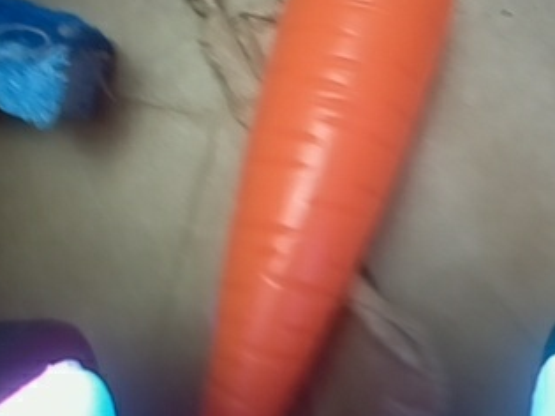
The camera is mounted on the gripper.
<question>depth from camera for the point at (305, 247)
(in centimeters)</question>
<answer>8.7 cm</answer>
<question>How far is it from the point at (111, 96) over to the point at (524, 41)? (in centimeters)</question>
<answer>8.5 cm</answer>
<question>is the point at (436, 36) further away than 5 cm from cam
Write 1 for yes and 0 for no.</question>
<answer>1</answer>
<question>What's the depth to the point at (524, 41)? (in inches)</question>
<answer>4.5 in</answer>
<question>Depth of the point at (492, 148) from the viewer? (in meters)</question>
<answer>0.114 m</answer>
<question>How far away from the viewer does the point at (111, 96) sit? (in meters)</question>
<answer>0.120 m</answer>
